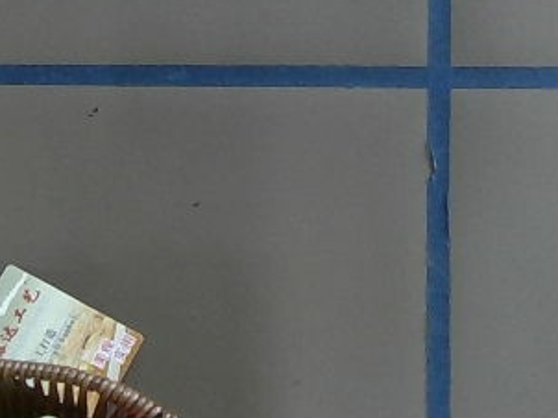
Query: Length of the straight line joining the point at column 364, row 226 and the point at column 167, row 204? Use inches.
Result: Straight line: 3.6 in.
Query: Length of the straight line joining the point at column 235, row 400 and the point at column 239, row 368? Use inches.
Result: Straight line: 0.5 in.
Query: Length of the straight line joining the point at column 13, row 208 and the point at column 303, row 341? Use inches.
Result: Straight line: 5.8 in.
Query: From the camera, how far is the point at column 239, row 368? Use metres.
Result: Depth: 0.391 m.
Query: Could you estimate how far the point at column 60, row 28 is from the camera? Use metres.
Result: Looks like 0.398 m.
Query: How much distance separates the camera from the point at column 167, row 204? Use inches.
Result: Maybe 15.5 in.
